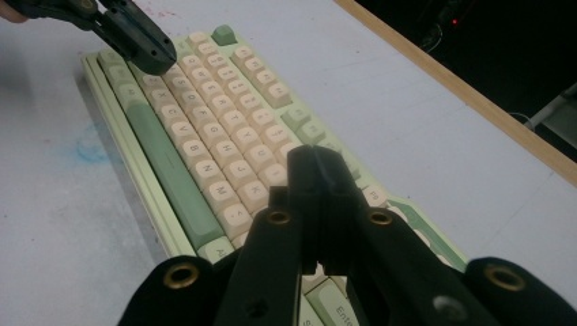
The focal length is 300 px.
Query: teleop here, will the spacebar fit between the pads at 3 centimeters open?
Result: Yes.
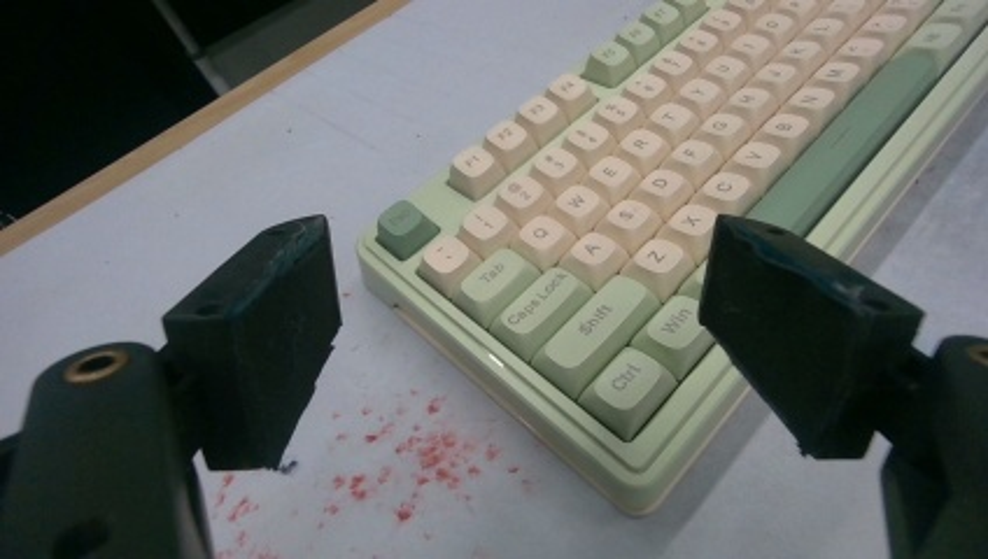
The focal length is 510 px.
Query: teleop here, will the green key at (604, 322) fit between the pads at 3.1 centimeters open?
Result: Yes.
